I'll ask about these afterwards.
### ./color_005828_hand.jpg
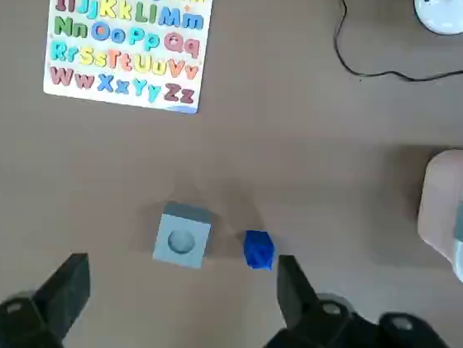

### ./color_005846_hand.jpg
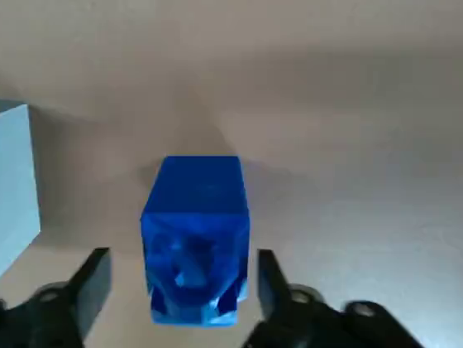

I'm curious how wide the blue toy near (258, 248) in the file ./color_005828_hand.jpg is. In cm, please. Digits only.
5.7
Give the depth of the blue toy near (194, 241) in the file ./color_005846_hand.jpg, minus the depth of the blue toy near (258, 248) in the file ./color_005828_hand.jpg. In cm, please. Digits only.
-46.6
